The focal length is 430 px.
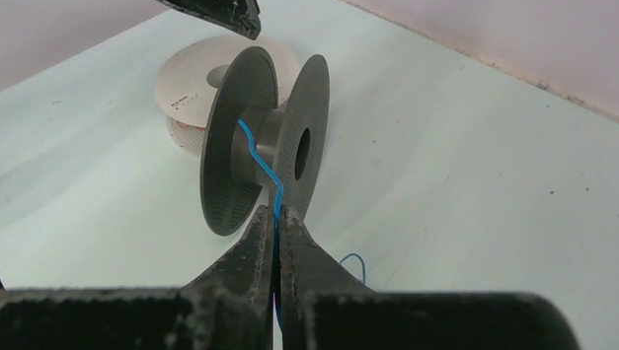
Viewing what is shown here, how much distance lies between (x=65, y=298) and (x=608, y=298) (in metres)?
0.525

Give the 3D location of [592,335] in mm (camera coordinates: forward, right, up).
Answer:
(417, 263, -150)

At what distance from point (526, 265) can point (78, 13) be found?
0.820m

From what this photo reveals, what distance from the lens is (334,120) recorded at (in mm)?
606

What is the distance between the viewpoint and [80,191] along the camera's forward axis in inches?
21.00

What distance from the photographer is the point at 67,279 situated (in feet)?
1.499

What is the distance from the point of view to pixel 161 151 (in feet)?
1.889

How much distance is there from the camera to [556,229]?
490 millimetres

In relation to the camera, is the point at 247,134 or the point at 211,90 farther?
the point at 211,90

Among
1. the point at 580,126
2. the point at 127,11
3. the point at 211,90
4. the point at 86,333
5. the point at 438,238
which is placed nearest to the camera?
the point at 86,333

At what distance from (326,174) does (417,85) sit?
22.2cm

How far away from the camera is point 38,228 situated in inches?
19.67

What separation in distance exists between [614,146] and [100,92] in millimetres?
741

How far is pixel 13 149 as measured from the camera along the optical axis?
58.6cm

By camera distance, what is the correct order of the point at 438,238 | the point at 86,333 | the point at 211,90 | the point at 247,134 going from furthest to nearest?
1. the point at 211,90
2. the point at 438,238
3. the point at 247,134
4. the point at 86,333

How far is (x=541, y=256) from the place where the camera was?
0.469 meters

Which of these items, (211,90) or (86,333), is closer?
(86,333)

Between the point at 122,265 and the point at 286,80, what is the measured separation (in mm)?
306

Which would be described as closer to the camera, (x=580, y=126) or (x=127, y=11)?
(x=580, y=126)

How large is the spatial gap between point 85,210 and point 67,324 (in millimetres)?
552

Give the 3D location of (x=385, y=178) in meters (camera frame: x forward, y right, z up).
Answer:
(0.539, 0.093, -0.004)

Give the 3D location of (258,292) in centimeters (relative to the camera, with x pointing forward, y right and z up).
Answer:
(7.6, -0.9, -2.1)

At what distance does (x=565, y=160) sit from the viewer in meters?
0.552
